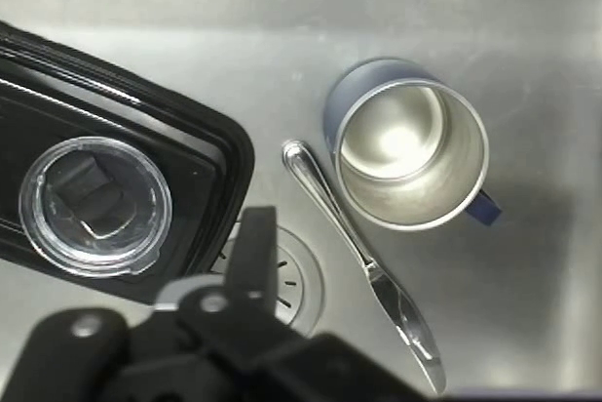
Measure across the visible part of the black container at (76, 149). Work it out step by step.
Real size: about 13.8 cm
Endpoints: (32, 268), (108, 64)
Apparent size = sqrt((108 - 32)^2 + (268 - 64)^2) = 218 px
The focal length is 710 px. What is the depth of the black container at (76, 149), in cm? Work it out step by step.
Distance = focal length * real size / apparent size = 710 * 13.8 / 218 = 44.9 cm
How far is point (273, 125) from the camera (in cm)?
49.3
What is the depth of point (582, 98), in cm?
50.7
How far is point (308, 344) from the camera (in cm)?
9.6
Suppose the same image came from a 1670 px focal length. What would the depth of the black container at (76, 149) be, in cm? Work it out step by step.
Distance = focal length * real size / apparent size = 1670 * 13.8 / 218 = 105.7 cm
